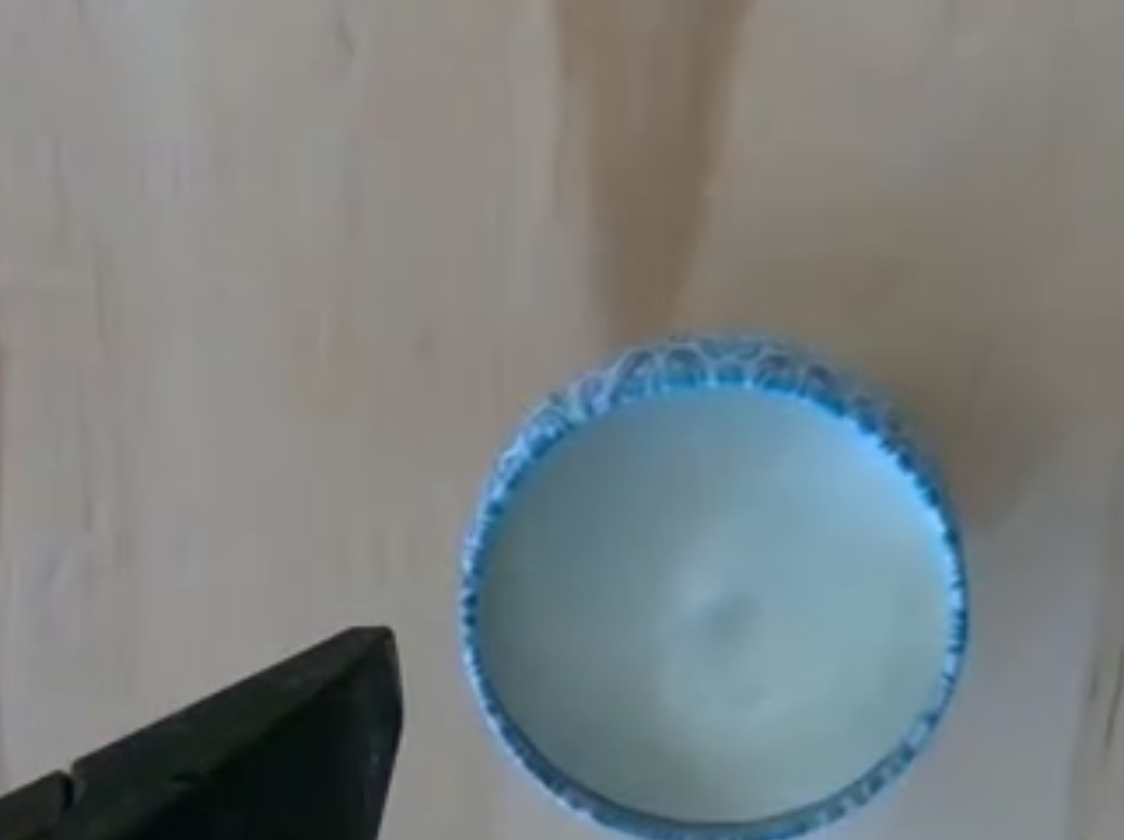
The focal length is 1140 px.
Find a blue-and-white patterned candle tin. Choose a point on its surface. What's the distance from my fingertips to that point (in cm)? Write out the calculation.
Where the fingertips would meet: pixel (816, 699), depth ≈ 11.0 cm
Blue-and-white patterned candle tin: pixel (716, 589), depth ≈ 13.6 cm
Ahead = object depth − fingertip depth = 13.6 − 11.0 = 2.6 cm
Right of the fingertips ≈ -0.9 cm
Down from the fingertips ≈ -0.8 cm
Total distance = √(ahead² + right² + down²) = √(2.6² + (-0.9)² + (-0.8)²) = 2.9 cm
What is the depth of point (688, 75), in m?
0.153
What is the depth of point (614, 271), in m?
0.158
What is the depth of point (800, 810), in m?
0.140
